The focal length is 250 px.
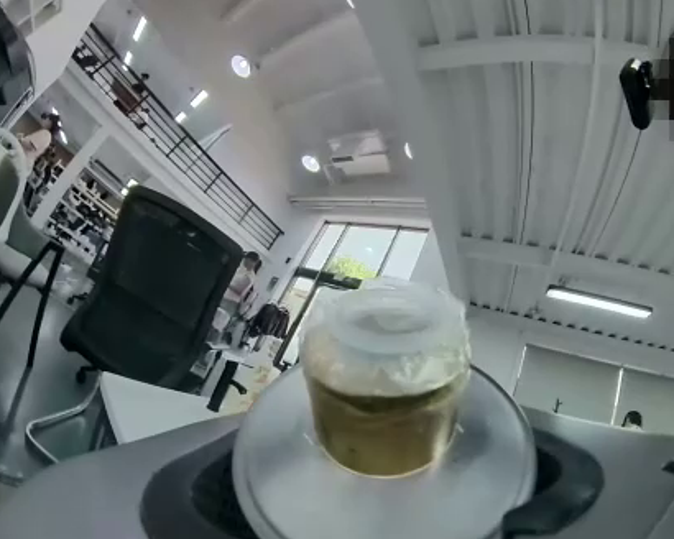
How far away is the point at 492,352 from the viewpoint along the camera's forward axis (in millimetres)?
3170

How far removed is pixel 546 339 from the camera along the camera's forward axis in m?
2.816

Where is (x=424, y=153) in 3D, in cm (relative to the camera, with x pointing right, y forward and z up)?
(61.6, 165.5, 86.0)

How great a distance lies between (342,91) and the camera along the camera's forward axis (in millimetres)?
4551

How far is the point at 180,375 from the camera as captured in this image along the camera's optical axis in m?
0.707

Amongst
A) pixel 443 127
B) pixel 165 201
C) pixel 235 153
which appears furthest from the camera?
pixel 235 153

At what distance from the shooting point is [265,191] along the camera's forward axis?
6282 mm

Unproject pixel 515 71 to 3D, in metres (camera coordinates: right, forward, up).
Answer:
(0.958, 0.988, 1.171)

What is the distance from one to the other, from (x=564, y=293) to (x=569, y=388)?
6.388 ft

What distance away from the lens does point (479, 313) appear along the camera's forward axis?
356.0 centimetres

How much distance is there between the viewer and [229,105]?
4.885 metres

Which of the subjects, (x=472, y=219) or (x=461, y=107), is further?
(x=472, y=219)

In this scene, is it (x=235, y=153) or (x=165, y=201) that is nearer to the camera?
(x=165, y=201)

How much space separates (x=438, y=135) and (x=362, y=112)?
3.948m

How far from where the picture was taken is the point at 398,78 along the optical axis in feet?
4.130

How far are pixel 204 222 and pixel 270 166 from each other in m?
6.108

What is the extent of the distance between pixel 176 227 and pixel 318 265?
559.1 cm

